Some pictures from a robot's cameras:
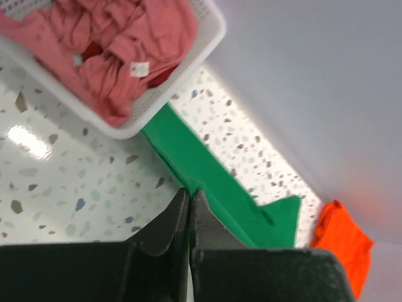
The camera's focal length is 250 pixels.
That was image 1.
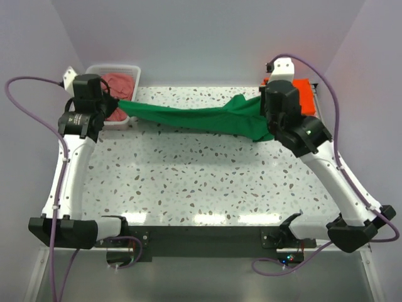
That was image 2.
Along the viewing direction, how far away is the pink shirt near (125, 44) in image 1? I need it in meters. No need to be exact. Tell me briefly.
Roughly 0.39 m from the viewpoint.
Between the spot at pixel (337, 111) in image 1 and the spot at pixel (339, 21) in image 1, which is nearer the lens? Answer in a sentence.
I'd say the spot at pixel (339, 21) in image 1.
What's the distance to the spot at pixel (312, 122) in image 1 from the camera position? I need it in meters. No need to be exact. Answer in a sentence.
The spot at pixel (312, 122) in image 1 sits about 0.59 m away.
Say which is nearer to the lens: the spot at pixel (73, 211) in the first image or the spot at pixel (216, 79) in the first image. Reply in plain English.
Going with the spot at pixel (73, 211) in the first image.
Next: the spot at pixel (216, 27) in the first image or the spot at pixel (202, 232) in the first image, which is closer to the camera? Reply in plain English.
The spot at pixel (202, 232) in the first image, it seems.
